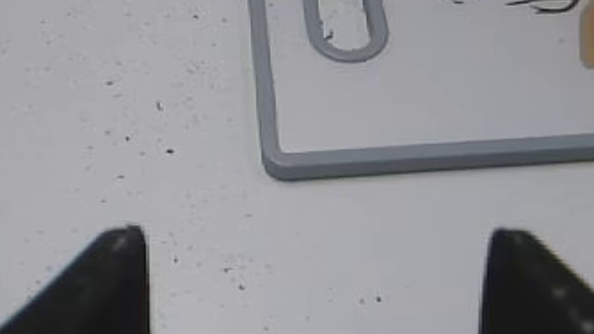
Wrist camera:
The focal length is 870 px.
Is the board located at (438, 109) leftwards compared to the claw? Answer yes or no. no
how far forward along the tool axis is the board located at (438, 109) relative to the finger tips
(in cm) 27.3
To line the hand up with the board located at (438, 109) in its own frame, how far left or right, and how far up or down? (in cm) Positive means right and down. (6.1, 9.0)
